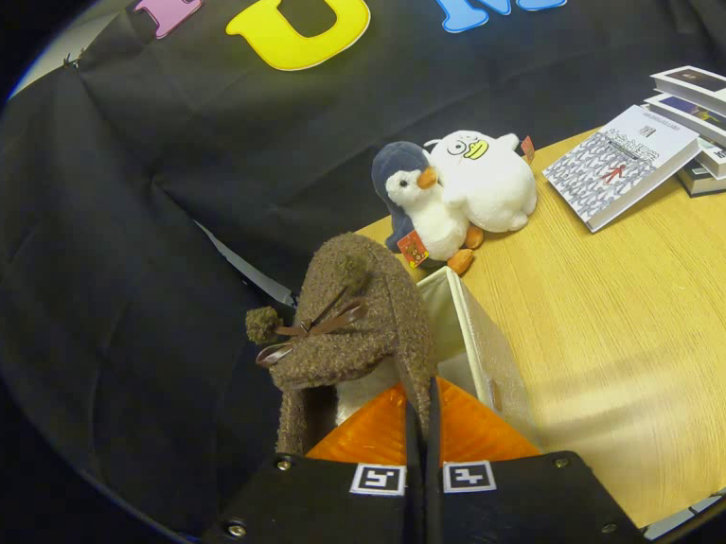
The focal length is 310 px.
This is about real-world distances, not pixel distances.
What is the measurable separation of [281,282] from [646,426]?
3.571 feet

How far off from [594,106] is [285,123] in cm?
79.1

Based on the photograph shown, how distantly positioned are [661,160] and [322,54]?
0.719m

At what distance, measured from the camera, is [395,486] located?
0.063 meters

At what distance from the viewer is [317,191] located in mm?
815

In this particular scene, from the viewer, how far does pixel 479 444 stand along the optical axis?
0.083m

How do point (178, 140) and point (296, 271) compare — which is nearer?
point (178, 140)

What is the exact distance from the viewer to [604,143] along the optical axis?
34.9 cm

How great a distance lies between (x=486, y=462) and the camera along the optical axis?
0.068 meters

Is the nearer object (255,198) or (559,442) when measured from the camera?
(559,442)

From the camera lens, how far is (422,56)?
0.526 metres

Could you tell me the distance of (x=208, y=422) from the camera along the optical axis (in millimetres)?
681

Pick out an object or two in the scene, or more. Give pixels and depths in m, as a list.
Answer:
- grey-and-white penguin (419, 201): 0.422 m
- white duck-billed plush (486, 178): 0.399 m

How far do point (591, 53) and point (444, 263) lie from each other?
0.707 metres

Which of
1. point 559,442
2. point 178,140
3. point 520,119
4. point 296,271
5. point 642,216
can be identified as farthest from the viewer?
point 296,271

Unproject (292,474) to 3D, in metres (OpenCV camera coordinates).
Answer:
(-0.024, 0.066, 0.069)

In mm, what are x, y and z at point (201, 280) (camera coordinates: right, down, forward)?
(-470, 32, 810)

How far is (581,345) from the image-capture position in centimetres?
28.3
